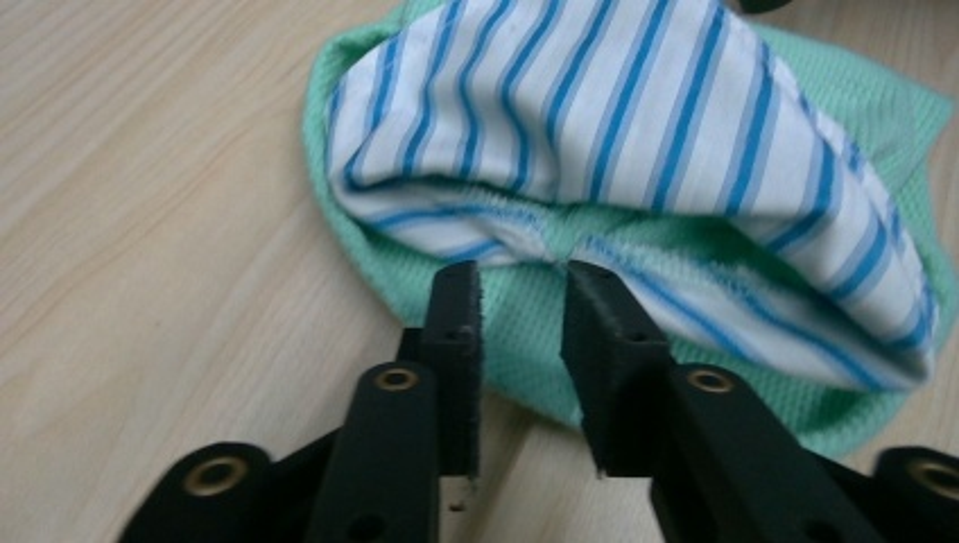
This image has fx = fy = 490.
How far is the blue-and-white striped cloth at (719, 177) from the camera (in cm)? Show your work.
Physical size ≈ 13.3 cm
Endpoints: (361, 57), (912, 242)
Size in pixels = sqrt((912 - 361)^2 + (242 - 57)^2) = 581 px
Depth = focal length * physical size / size in pixels = 490 * 13.3 / 581 = 11.2 cm
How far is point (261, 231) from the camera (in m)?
0.133
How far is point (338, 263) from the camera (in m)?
0.131
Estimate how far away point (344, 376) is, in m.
0.120
